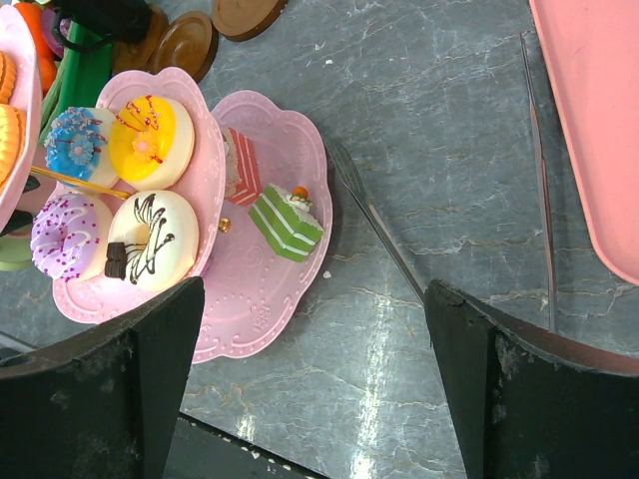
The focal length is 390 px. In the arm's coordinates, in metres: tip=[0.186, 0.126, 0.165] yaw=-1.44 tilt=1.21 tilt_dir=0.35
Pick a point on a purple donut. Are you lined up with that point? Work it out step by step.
Purple donut: at (67, 229)
Spot straight below the gripper: (423, 313)
Gap right in the image ≈ -0.227 m
Gap up in the image ≈ 0.067 m
Image right, in the arm's axes = (cos(yaw), sin(yaw)) = (cos(-1.44), sin(-1.44)) = (0.130, -0.991)
Image up, in the arm's axes = (-sin(yaw), cos(yaw)) = (0.991, 0.130)
Move = gap right × image right + gap up × image up = -0.227 × (0.130, -0.991) + 0.067 × (0.991, 0.130) = (0.037, 0.234) m
New position = tip + move = (0.186, 0.126) + (0.037, 0.234) = (0.223, 0.360) m
Distance to move = √(0.037² + 0.234²) = 0.237 m
Lined up (within 0.02 m)? 0.237 ≥ 0.02, so no
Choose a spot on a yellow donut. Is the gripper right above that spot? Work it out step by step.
Yellow donut: at (152, 140)
Spot straight below the gripper: (423, 313)
Gap right in the image ≈ -0.131 m
Gap up in the image ≈ 0.111 m
Image right, in the arm's axes = (cos(yaw), sin(yaw)) = (cos(-1.44), sin(-1.44)) = (0.130, -0.991)
Image up, in the arm's axes = (-sin(yaw), cos(yaw)) = (0.991, 0.130)
Move = gap right × image right + gap up × image up = -0.131 × (0.130, -0.991) + 0.111 × (0.991, 0.130) = (0.093, 0.144) m
New position = tip + move = (0.186, 0.126) + (0.093, 0.144) = (0.279, 0.270) m
Distance to move = √(0.093² + 0.144²) = 0.171 m
Lined up (within 0.02 m)? 0.171 ≥ 0.02, so no
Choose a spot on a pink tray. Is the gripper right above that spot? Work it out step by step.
Pink tray: at (589, 37)
Spot straight below the gripper: (423, 313)
Gap right in the image ≈ 0.130 m
Gap up in the image ≈ 0.176 m
Image right, in the arm's axes = (cos(yaw), sin(yaw)) = (cos(-1.44), sin(-1.44)) = (0.130, -0.991)
Image up, in the arm's axes = (-sin(yaw), cos(yaw)) = (0.991, 0.130)
Move = gap right × image right + gap up × image up = 0.130 × (0.130, -0.991) + 0.176 × (0.991, 0.130) = (0.191, -0.106) m
New position = tip + move = (0.186, 0.126) + (0.191, -0.106) = (0.377, 0.020) m
Distance to move = √(0.191² + (-0.106)²) = 0.218 m
Lined up (within 0.02 m)? 0.218 ≥ 0.02, so no
